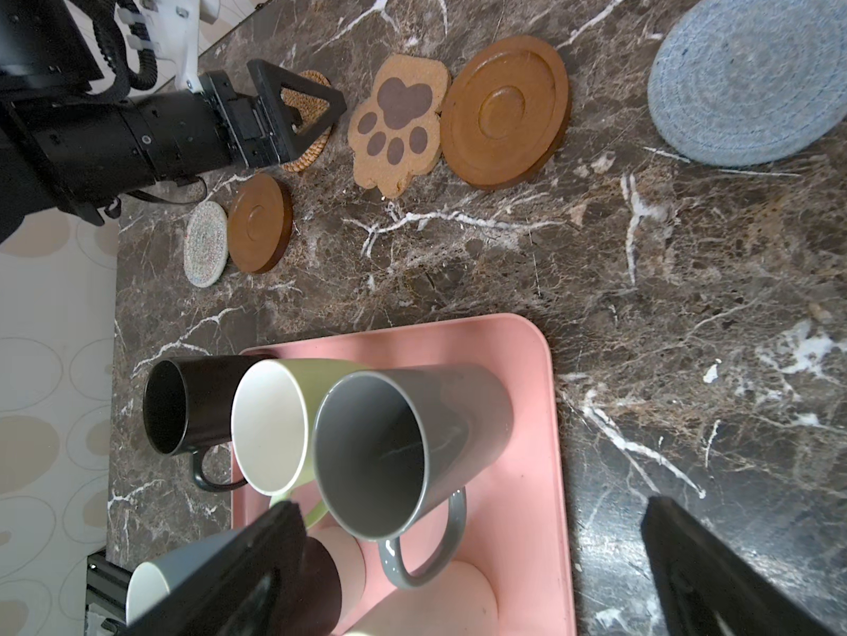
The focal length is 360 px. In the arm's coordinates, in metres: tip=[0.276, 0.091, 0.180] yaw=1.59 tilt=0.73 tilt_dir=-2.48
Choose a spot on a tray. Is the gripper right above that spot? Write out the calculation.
Tray: pixel (539, 385)
Spot straight below the gripper: (588, 417)
Offset right in the picture: about -0.033 m
Offset up in the picture: about 0.020 m
Picture right, in the arm's axes = (cos(yaw), sin(yaw)) = (cos(1.59), sin(1.59)) = (-0.019, 1.000)
Picture up, in the arm's axes = (-sin(yaw), cos(yaw)) = (-1.000, -0.019)
Move = offset right * picture right + offset up * picture up = -0.033 * (-0.019, 1.000) + 0.020 * (-1.000, -0.019) = (-0.019, -0.033) m
New position = tip + move = (0.276, 0.091) + (-0.019, -0.033) = (0.257, 0.058) m
Length of the move = sqrt((-0.019)^2 + (-0.033)^2) = 0.038 m
Lined up (within 0.02 m)? 0.038 >= 0.02, so no
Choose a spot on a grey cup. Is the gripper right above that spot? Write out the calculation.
Grey cup: pixel (406, 435)
Spot straight below the gripper: (588, 417)
Offset right in the picture: about -0.114 m
Offset up in the picture: about -0.013 m
Picture right, in the arm's axes = (cos(yaw), sin(yaw)) = (cos(1.59), sin(1.59)) = (-0.019, 1.000)
Picture up, in the arm's axes = (-sin(yaw), cos(yaw)) = (-1.000, -0.019)
Move = offset right * picture right + offset up * picture up = -0.114 * (-0.019, 1.000) + (-0.013) * (-1.000, -0.019) = (0.015, -0.114) m
New position = tip + move = (0.276, 0.091) + (0.015, -0.114) = (0.291, -0.023) m
Length of the move = sqrt(0.015^2 + (-0.114)^2) = 0.115 m
Lined up (within 0.02 m)? 0.115 >= 0.02, so no
